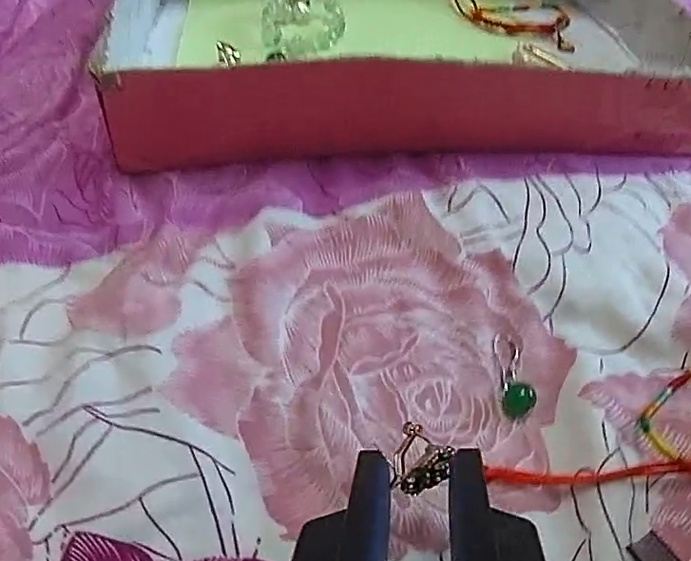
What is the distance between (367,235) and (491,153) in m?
0.07

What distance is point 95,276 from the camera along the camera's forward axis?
178 millimetres

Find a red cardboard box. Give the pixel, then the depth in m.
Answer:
[407, 113], 0.209 m

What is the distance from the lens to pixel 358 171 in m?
0.22

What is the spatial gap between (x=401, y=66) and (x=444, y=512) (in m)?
0.14

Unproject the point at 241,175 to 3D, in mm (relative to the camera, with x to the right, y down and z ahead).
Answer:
(-39, -39, 214)

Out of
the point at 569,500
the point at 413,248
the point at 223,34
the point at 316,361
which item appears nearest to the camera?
the point at 569,500

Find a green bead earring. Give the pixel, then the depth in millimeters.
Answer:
(516, 395), 167 millimeters

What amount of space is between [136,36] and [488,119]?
0.547 ft

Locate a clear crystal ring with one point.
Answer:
(302,20)

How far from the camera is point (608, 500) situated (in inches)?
5.60

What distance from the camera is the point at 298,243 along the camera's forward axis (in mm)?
195

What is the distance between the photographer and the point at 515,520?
0.09m

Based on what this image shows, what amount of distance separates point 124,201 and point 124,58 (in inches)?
2.76

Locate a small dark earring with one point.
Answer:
(426, 469)

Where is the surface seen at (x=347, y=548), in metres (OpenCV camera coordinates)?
(0.000, 0.043, 0.087)

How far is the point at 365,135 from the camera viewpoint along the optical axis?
0.22 metres

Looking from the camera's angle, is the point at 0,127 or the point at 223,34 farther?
the point at 223,34

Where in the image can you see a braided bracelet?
[511, 9]

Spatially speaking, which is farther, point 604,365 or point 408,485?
point 604,365

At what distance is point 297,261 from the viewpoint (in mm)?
190

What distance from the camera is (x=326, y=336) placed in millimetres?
173
